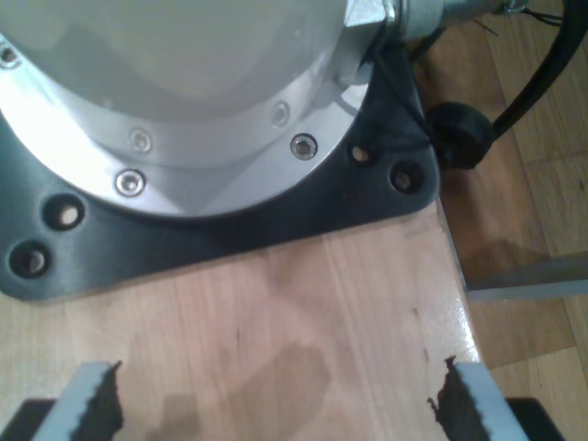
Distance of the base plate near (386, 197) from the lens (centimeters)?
The camera is 18.9 cm from the base plate near (386, 197).

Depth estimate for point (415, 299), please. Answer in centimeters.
19.0 cm or so.

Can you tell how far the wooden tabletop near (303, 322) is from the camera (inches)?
Somewhere near 7.3 in.

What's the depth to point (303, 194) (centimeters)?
It's about 18.6 cm away.

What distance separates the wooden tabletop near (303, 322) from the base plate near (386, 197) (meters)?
Straight line: 0.050 m.

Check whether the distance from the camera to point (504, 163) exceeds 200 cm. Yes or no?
No.

